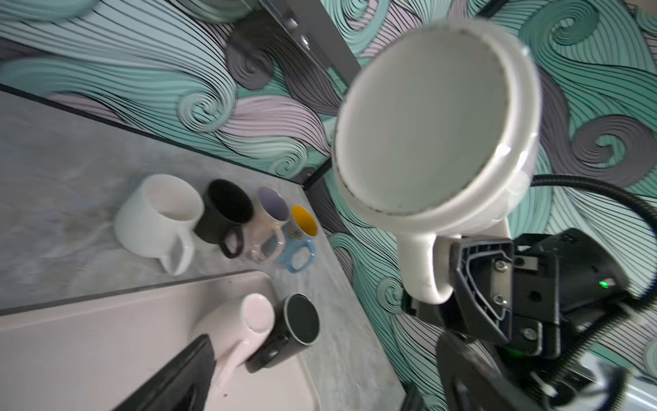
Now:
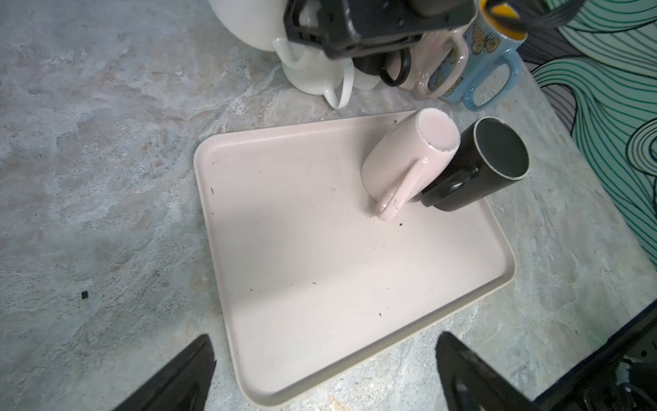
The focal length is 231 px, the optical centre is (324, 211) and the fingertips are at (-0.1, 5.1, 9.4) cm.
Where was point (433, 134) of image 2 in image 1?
[253, 319]
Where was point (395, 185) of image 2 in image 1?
[224, 358]
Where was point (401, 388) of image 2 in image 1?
out of view
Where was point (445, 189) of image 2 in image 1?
[265, 357]
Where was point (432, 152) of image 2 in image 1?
[252, 334]
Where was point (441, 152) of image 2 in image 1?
[258, 334]
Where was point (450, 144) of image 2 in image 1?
[265, 326]
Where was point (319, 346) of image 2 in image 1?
out of view
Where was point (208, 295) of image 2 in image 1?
out of view
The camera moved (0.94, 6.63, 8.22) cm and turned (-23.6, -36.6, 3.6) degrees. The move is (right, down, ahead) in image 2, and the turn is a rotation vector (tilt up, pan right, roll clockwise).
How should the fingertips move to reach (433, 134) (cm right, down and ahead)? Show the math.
Match in image 1: (253, 319)
Lens distortion: small, but non-square pixels can throw off triangulation
Depth ≈ 23.0 cm
Right of the camera ≈ 11.0 cm
Down from the camera ≈ -7.2 cm
Offset = (right, down, depth) - fingertips = (11.0, -7.2, 23.0) - (-0.1, 5.1, 9.4) = (11.1, -12.3, 13.6) cm
Would the fingertips close on that exact spot? no
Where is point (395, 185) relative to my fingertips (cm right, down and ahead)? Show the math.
Match in image 1: (224, 358)
Lens distortion: small, but non-square pixels can throw off triangulation
Depth ≈ 26.6 cm
Right of the camera ≈ 8.3 cm
Down from the camera ≈ -2.8 cm
Offset = (right, down, depth) - fingertips = (8.3, -2.8, 26.6) - (-0.1, 5.1, 9.4) = (8.4, -7.9, 17.2) cm
Would the fingertips close on that exact spot? no
